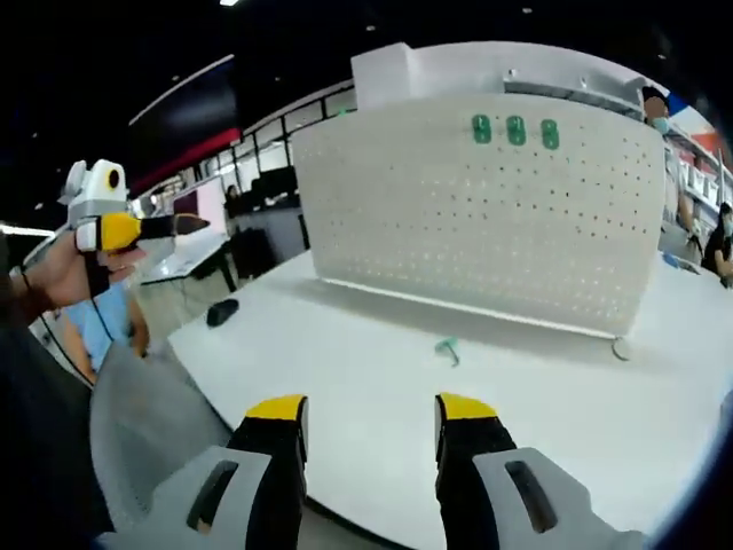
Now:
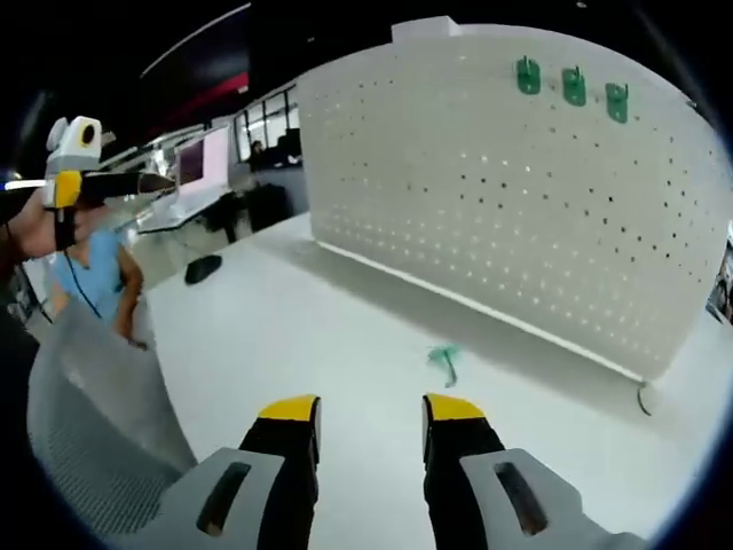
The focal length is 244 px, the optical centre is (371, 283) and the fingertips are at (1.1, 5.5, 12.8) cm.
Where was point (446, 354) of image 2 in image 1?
[447, 344]
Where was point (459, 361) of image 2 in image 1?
[459, 348]
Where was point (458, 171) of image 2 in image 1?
[435, 208]
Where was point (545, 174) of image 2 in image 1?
[503, 201]
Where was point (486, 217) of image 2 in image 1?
[462, 239]
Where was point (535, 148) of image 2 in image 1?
[492, 182]
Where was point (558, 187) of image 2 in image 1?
[515, 209]
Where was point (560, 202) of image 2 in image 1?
[517, 219]
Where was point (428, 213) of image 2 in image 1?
[415, 243]
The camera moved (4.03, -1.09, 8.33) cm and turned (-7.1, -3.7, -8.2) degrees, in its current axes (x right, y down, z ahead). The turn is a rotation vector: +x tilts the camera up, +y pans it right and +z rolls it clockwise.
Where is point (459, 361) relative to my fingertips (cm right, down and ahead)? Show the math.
Same point in image 1: (459, 348)
Lens distortion: too large to triangulate
Depth by eye ≈ 25.5 cm
Right of the camera ≈ 10.0 cm
Down from the camera ≈ 8.8 cm
Offset = (right, down, depth) − fingertips = (10.0, 8.8, 25.5) − (1.1, 5.5, 12.8) = (8.9, 3.3, 12.7) cm
If I closed now, would that point be between the fingertips? no
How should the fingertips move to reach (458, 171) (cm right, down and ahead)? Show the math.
Same point in image 1: (435, 208)
Lens distortion: too large to triangulate
Depth by eye ≈ 25.6 cm
Right of the camera ≈ 10.5 cm
Down from the camera ≈ -13.5 cm
Offset = (right, down, depth) − fingertips = (10.5, -13.5, 25.6) − (1.1, 5.5, 12.8) = (9.4, -19.0, 12.8) cm
If I closed now, would that point be between the fingertips? no
